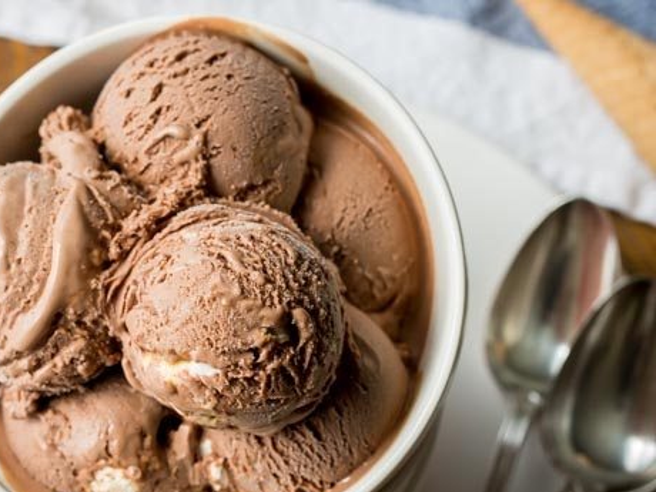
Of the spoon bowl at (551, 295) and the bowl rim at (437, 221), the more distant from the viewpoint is the spoon bowl.
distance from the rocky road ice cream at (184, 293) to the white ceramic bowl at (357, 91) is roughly 3.0 inches
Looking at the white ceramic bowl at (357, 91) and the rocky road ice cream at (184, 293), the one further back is the white ceramic bowl.
